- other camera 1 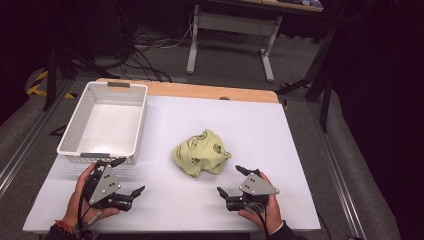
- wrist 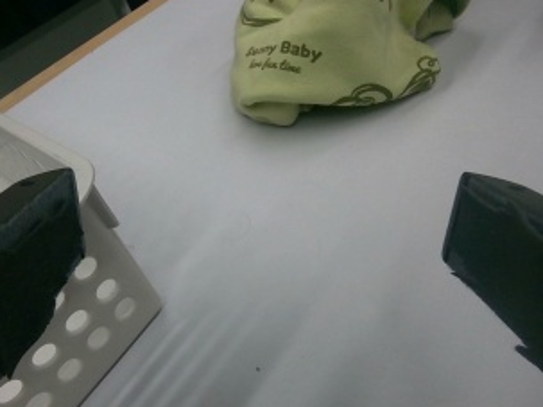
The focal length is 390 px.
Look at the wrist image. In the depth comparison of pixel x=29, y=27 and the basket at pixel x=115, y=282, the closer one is the basket at pixel x=115, y=282.
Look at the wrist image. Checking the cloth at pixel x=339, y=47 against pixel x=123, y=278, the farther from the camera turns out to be the cloth at pixel x=339, y=47.
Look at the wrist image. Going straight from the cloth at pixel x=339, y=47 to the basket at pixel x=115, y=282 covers 15.9 centimetres.
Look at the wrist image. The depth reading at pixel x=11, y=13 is 145.8 centimetres.
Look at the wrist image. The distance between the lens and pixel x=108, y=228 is 13.2 centimetres.
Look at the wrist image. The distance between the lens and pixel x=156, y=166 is 24.4 centimetres.
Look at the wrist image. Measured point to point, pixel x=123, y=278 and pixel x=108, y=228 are 2.4 centimetres apart.
